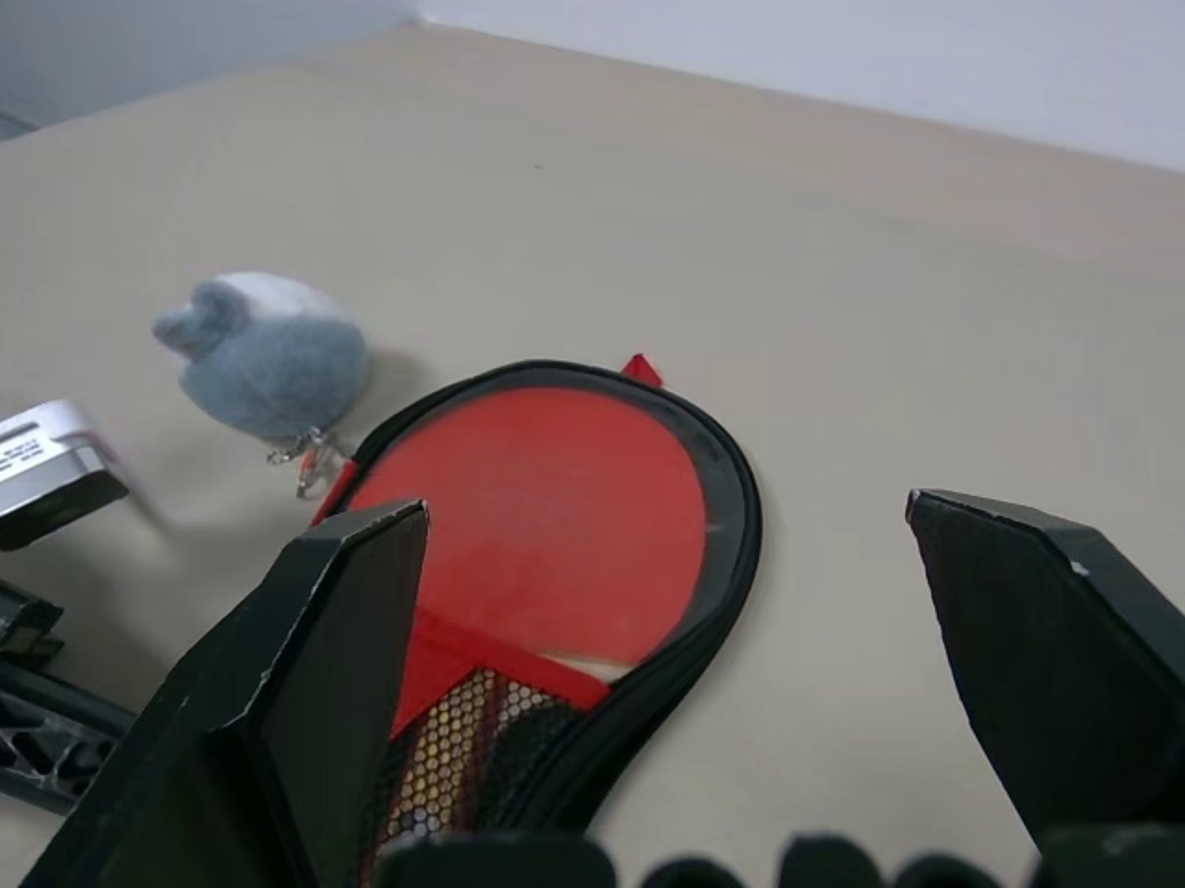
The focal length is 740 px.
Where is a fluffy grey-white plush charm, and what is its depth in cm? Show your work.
Position in the image: (273, 352)
Opposite edges: (204, 283), (330, 426)
Apparent size = √((330 − 204)² + (426 − 283)²) = 191 px
Physical size ≈ 8.0 cm
Depth = focal length × physical size ÷ apparent size = 740 × 8.0 ÷ 191 = 31.0 cm
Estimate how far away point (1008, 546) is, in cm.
7.9
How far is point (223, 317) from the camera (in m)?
0.306
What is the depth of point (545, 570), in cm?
27.2
